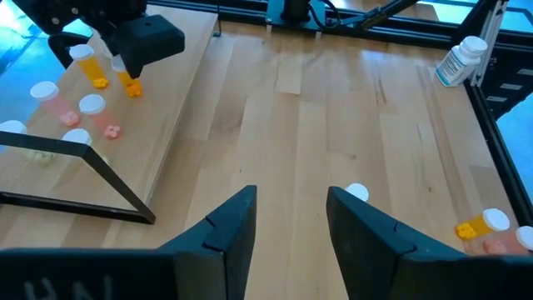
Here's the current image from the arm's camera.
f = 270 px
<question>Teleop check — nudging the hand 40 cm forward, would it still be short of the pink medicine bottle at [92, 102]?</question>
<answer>no</answer>
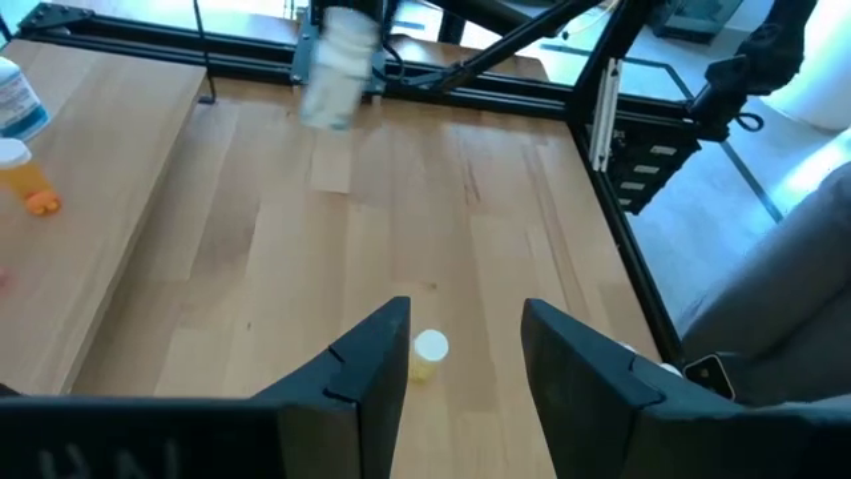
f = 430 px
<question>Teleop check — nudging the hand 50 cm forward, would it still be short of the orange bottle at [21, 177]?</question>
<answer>no</answer>
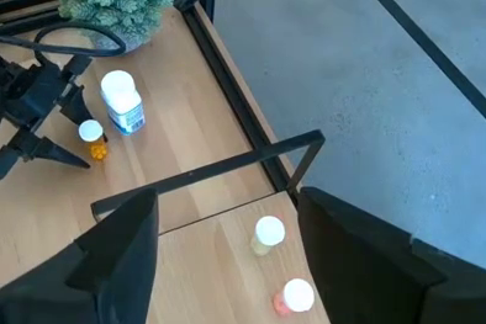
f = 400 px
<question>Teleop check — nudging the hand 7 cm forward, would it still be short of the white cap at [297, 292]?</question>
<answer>yes</answer>
